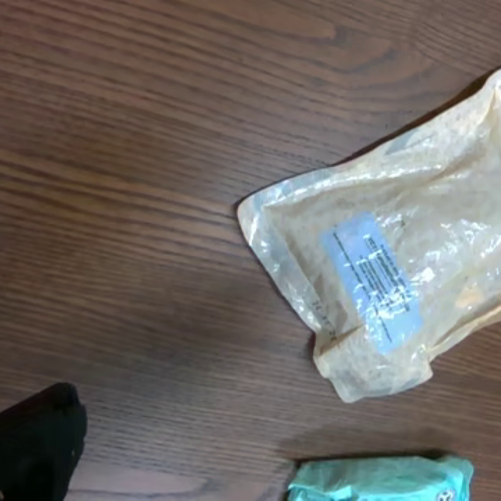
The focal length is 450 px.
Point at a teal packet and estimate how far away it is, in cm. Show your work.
Position in the image: (411, 478)
Edge pixels: (295, 478), (471, 478)
Size in the image = 471 − 295 = 176 px
Physical size ≈ 11.2 cm
Depth = focal length × physical size ÷ size in the image = 450 × 11.2 ÷ 176 = 28.6 cm
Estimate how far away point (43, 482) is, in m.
0.081
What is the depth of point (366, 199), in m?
0.267
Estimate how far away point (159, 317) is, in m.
0.260
